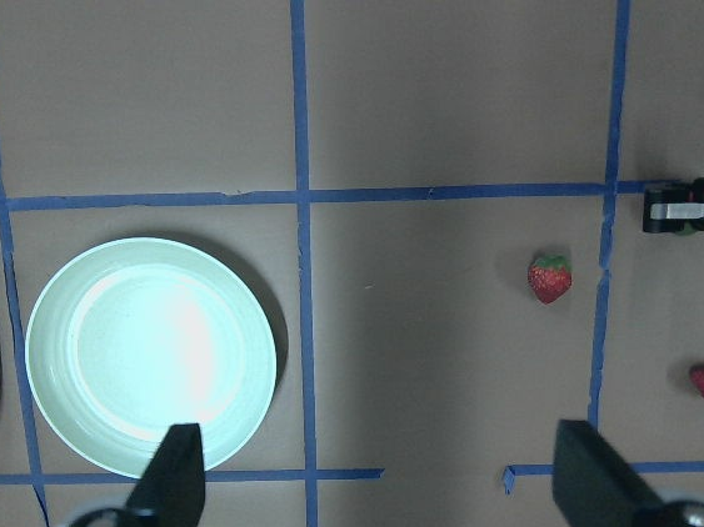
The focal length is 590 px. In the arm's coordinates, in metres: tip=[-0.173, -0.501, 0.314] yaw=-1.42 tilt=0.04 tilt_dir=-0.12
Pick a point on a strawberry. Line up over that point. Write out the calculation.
Strawberry: pixel (548, 274)
Where the gripper would land: (354, 279)
Offset right in the image: about 0.144 m
Offset up in the image: about 0.005 m
Image right, in the arm's axes = (cos(yaw), sin(yaw)) = (cos(-1.42), sin(-1.42)) = (0.150, -0.989)
Image up, in the arm's axes = (-sin(yaw), cos(yaw)) = (0.989, 0.150)
Move = offset right * image right + offset up * image up = 0.144 * (0.150, -0.989) + 0.005 * (0.989, 0.150) = (0.027, -0.142) m
New position = tip + move = (-0.173, -0.501) + (0.027, -0.142) = (-0.146, -0.643) m
Length of the move = sqrt(0.027^2 + (-0.142)^2) = 0.145 m
Lined up before moving (within 0.02 m)? 0.145 >= 0.02, so no
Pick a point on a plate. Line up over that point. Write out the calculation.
Plate: pixel (148, 337)
Where the gripper would land: (354, 279)
Offset right in the image: about -0.168 m
Offset up in the image: about -0.046 m
Image right, in the arm's axes = (cos(yaw), sin(yaw)) = (cos(-1.42), sin(-1.42)) = (0.150, -0.989)
Image up, in the arm's axes = (-sin(yaw), cos(yaw)) = (0.989, 0.150)
Move = offset right * image right + offset up * image up = -0.168 * (0.150, -0.989) + (-0.046) * (0.989, 0.150) = (-0.071, 0.159) m
New position = tip + move = (-0.173, -0.501) + (-0.071, 0.159) = (-0.244, -0.342) m
Length of the move = sqrt((-0.071)^2 + 0.159^2) = 0.174 m
Lined up before moving (within 0.02 m)? 0.174 >= 0.02, so no
